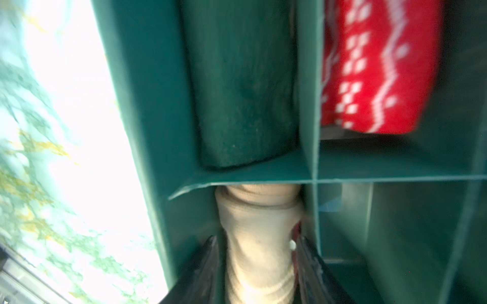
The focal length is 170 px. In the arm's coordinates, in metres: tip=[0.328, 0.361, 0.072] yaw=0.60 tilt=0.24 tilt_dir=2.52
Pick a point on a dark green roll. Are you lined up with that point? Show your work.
Dark green roll: at (239, 39)
Spot straight below the gripper: (254, 244)
Gap right in the picture ≈ -0.007 m
Gap up in the picture ≈ 0.097 m
Picture right, in the arm's axes = (cos(yaw), sin(yaw)) = (cos(0.60), sin(0.60)) = (0.825, 0.565)
Picture up, in the arm's axes = (-sin(yaw), cos(yaw)) = (-0.565, 0.825)
Move = gap right × picture right + gap up × picture up = -0.007 × (0.825, 0.565) + 0.097 × (-0.565, 0.825) = (-0.061, 0.076) m
Goal = tip + move = (0.328, 0.361) + (-0.061, 0.076) = (0.267, 0.437) m
Distance to move = √((-0.061)² + 0.076²) = 0.097 m
Lined up (within 0.02 m)? 0.097 ≥ 0.02, so no
